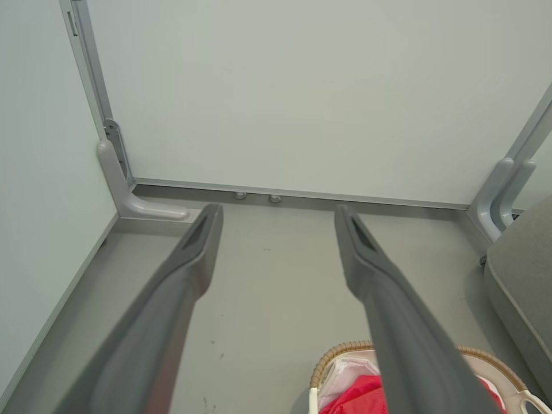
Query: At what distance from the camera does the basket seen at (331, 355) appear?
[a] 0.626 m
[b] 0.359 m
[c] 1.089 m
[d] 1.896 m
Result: b
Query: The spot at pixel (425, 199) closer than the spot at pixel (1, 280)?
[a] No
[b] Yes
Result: a
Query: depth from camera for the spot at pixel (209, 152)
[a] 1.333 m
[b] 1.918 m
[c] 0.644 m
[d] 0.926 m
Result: c
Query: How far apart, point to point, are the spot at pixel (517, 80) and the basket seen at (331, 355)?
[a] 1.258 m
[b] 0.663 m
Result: b
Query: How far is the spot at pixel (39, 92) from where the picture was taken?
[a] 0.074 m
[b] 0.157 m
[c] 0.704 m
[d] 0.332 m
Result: d
